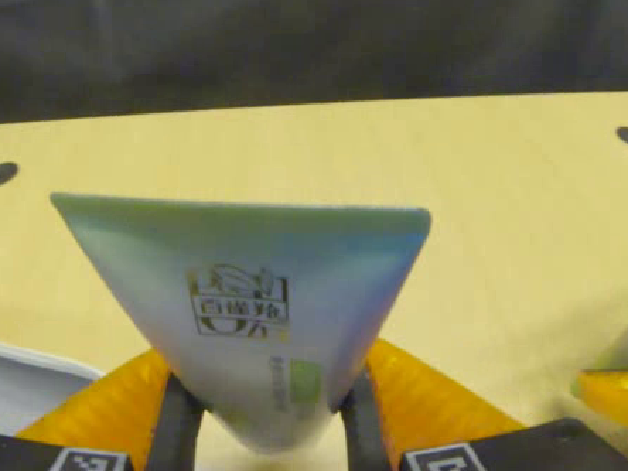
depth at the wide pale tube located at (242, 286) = 0.074 m
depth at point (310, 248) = 0.069 m
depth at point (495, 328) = 0.342 m
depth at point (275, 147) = 0.556 m
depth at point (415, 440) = 0.094 m
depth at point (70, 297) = 0.365 m
